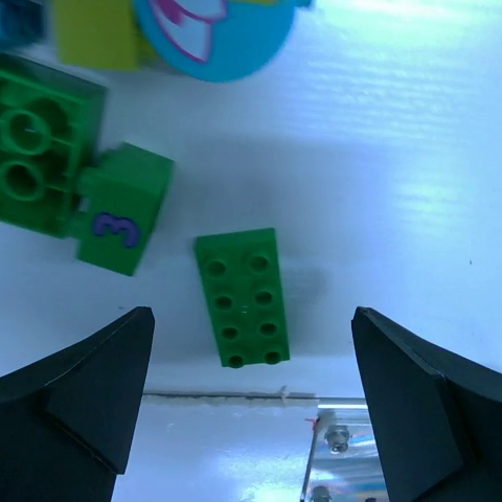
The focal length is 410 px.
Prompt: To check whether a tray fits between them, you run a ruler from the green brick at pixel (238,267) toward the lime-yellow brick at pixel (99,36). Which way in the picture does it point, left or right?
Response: left

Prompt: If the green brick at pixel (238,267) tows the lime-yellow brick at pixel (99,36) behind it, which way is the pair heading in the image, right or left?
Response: right

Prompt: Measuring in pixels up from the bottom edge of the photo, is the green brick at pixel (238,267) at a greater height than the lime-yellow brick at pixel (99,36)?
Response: no

